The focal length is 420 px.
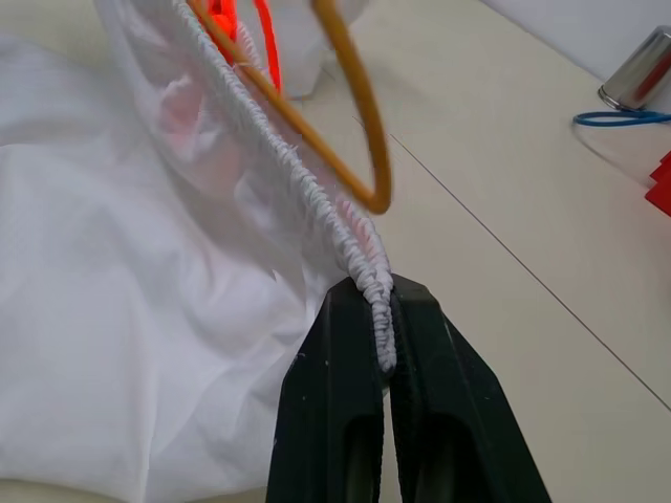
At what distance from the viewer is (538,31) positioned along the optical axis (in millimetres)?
609

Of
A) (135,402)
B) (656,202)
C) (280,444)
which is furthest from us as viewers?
(656,202)

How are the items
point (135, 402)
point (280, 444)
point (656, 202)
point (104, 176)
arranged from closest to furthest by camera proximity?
point (280, 444) → point (135, 402) → point (104, 176) → point (656, 202)

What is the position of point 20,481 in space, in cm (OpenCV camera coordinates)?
(-10.3, 7.7, 13.6)

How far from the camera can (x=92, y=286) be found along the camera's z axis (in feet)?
0.574

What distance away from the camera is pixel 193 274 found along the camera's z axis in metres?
0.182

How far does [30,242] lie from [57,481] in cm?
10.7

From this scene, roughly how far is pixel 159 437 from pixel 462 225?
0.224 m

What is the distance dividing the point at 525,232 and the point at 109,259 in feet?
0.892

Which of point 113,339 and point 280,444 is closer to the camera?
point 280,444

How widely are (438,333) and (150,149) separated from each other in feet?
0.684

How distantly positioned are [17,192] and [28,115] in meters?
0.057

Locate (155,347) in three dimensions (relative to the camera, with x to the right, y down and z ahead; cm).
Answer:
(-6.8, 3.7, 16.1)

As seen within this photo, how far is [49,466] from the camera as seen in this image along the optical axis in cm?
13.7

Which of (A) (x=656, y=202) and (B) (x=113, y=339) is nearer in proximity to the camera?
(B) (x=113, y=339)

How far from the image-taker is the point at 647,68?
0.475m

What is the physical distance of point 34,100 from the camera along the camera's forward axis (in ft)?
0.779

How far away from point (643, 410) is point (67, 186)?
335mm

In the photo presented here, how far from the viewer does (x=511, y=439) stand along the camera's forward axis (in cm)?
5.8

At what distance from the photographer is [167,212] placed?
0.202 meters

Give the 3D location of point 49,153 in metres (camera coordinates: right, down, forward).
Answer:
(-0.151, -0.053, 0.220)

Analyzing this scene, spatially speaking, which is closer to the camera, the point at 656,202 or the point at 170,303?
the point at 170,303

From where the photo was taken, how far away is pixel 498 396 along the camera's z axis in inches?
2.48
